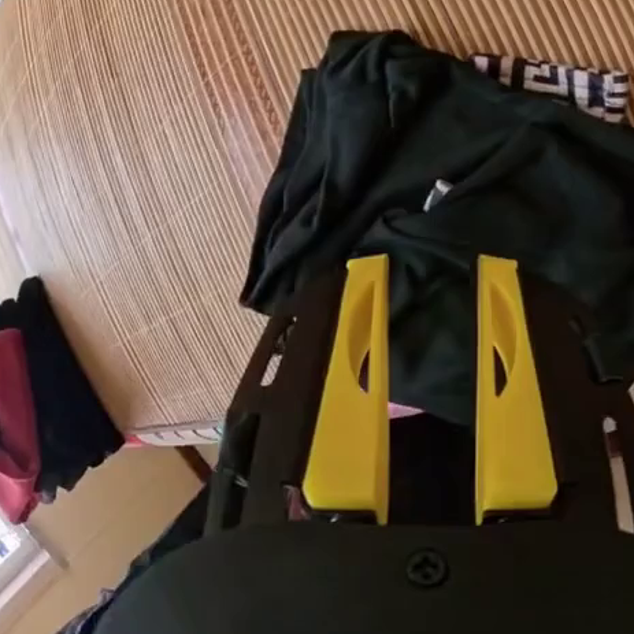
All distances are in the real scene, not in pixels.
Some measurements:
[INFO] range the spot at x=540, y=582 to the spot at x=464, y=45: 20.7 centimetres
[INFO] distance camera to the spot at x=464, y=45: 14.8 centimetres
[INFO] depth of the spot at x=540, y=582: 4.0 centimetres
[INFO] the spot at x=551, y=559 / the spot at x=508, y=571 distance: 0.6 centimetres
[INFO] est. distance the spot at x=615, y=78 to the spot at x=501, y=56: 5.6 centimetres
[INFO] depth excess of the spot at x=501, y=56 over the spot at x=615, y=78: 2.7 centimetres
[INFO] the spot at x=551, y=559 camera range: 4.1 centimetres
